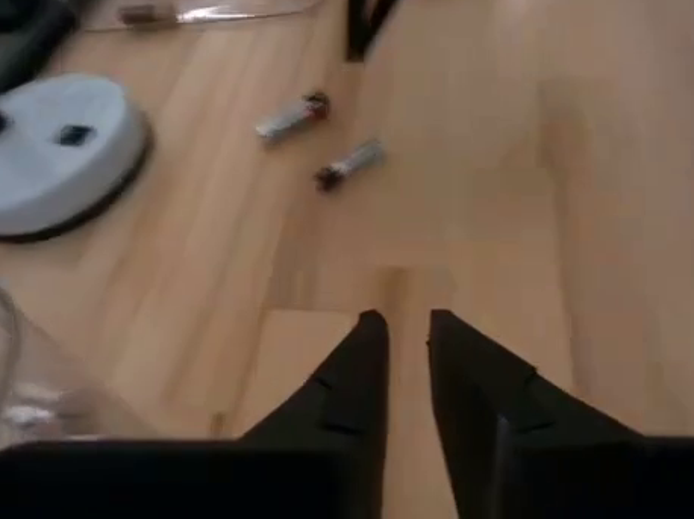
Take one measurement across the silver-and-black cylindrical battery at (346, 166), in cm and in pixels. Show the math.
Actual size ≈ 4.4 cm
Edge pixels: (318, 184), (381, 145)
Apparent size = √((381 - 318)² + (184 - 145)²) = 74 px
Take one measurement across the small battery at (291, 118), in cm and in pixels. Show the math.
Actual size ≈ 4.9 cm
Edge pixels: (260, 134), (329, 100)
Apparent size = √((329 - 260)² + (134 - 100)²) = 77 px
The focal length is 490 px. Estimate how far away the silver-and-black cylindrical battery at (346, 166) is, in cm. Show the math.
Depth = focal length · actual size / apparent size = 490 · 4.4 / 74 = 29.1 cm
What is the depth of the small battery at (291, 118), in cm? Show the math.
Depth = focal length · actual size / apparent size = 490 · 4.9 / 77 = 31.2 cm
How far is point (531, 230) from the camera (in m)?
0.237
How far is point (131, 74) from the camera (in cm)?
37.5
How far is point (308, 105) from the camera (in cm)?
31.4
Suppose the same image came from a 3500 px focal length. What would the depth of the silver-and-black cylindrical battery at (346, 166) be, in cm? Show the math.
Depth = focal length · actual size / apparent size = 3500 · 4.4 / 74 = 208.1 cm
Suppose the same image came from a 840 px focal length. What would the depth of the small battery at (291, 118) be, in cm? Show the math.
Depth = focal length · actual size / apparent size = 840 · 4.9 / 77 = 53.5 cm
